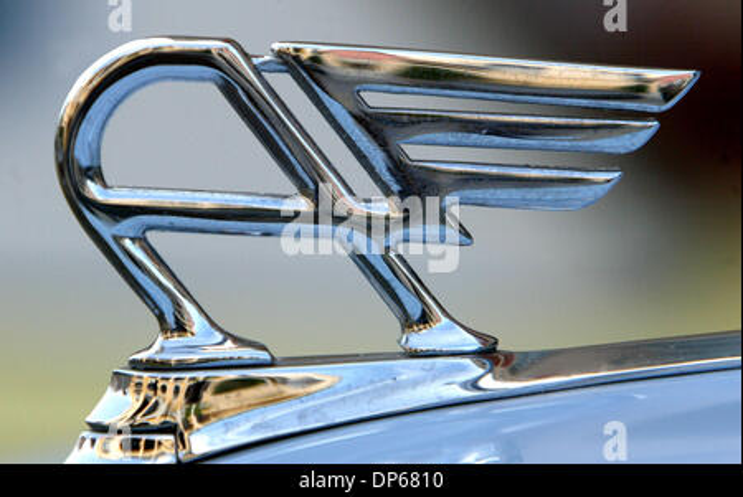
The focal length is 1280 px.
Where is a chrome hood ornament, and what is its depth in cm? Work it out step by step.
Pixel: (319, 177)
Edges: (71, 207), (695, 78)
Span in the image = √((695 − 71)² + (207 − 78)²) = 637 px
Real span ≈ 16.0 cm
Distance from the camera = focal length × real span / span in the image = 1280 × 16.0 / 637 = 32.2 cm
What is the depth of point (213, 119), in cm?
41.2
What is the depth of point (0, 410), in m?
0.412
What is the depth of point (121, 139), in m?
0.408
